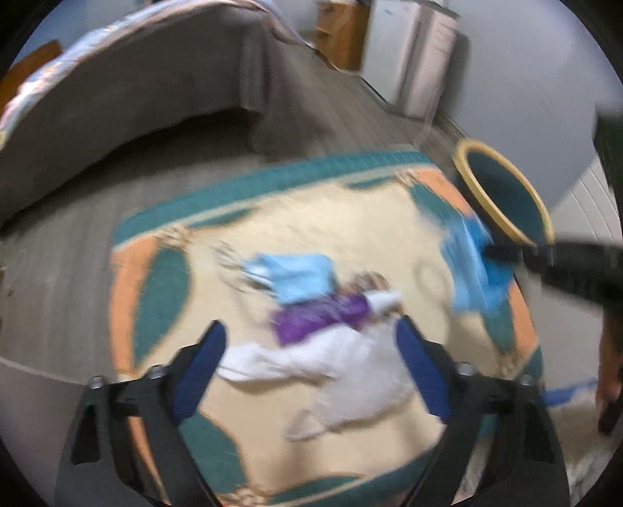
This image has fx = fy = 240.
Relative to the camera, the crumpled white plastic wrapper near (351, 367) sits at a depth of 0.179 m.
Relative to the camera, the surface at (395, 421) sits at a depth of 0.180 m.
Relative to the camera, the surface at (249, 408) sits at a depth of 0.181 m.
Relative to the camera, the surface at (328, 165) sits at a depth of 0.313 m.
